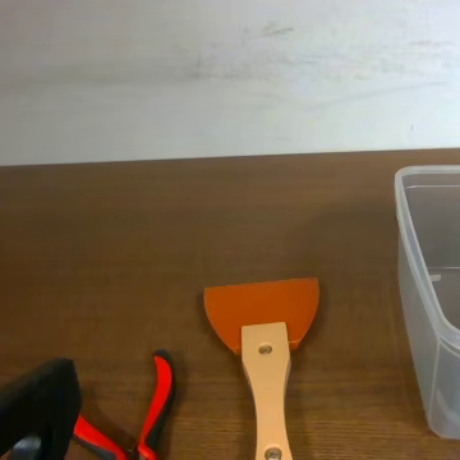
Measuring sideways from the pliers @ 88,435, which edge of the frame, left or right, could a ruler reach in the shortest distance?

left

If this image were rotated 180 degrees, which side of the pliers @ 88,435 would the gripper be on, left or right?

left

